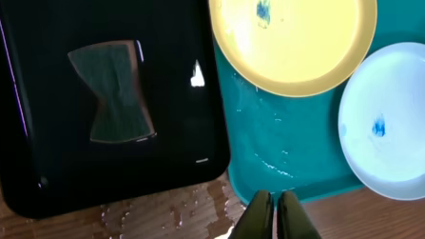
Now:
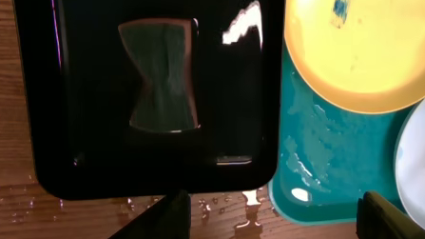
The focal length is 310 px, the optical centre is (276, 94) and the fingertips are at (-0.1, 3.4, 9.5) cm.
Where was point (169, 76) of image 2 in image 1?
[120, 90]
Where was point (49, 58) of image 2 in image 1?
[7, 90]
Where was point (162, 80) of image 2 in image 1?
[113, 94]
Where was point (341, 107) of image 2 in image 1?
[282, 94]
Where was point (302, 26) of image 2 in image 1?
[233, 31]
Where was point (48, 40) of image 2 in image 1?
[3, 74]
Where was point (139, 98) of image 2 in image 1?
[96, 114]
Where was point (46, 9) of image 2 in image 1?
out of view
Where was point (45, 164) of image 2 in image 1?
[13, 191]
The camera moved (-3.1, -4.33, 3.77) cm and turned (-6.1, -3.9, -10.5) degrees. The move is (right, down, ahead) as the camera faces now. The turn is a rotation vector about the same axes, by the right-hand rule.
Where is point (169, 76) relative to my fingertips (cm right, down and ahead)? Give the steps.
In image 1: (120, 90)
Lens distortion: small
Corrected for the turn = (120, 90) rotated by (6.1, 3.9, 10.5) degrees = (150, 32)
Parallax in y = 32 - 76 = -44 px
Pixels from centre = 32 - 94 = -62 px
Depth = (focal length * move down - pixels from centre * move ahead) / parallax = (310 * (-4.33) - (-62) * 3.77) / (-44) = (-1342.3 - (-233.74)) / (-44) = -1108.56 / (-44) = 25.2 cm
Right of the camera = (x - centre x) * depth / focal length = (169 - 276) * 25.2 / 310 = -8.7 cm
Down from the camera = (y - centre y) * depth / focal length = (76 - 94) * 25.2 / 310 = -1.5 cm
From the fingertips = (right, down, depth) - fingertips = (-8.7, -1.5, 25.2) - (-0.1, 3.4, 9.5) = (-8.6, -4.9, 15.7) cm
Is that point where the fingertips would close? no
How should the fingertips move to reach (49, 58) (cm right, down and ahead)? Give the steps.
In image 1: (7, 90)
Lens distortion: small
Corrected for the turn = (7, 90) rotated by (6.1, 3.9, 10.5) degrees = (46, 13)
Parallax in y = 13 - 58 = -45 px
Pixels from centre = 13 - 94 = -81 px
Depth = (focal length * move down - pixels from centre * move ahead) / parallax = (310 * (-4.33) - (-81) * 3.77) / (-45) = (-1342.3 - (-305.37)) / (-45) = -1036.93 / (-45) = 23.0 cm
Right of the camera ~ -17.0 cm
Down from the camera ~ -2.7 cm
From the fingertips = (right, down, depth) - fingertips = (-17.0, -2.7, 23.0) - (-0.1, 3.4, 9.5) = (-16.9, -6.1, 13.5) cm
Is that point where the fingertips would close? no
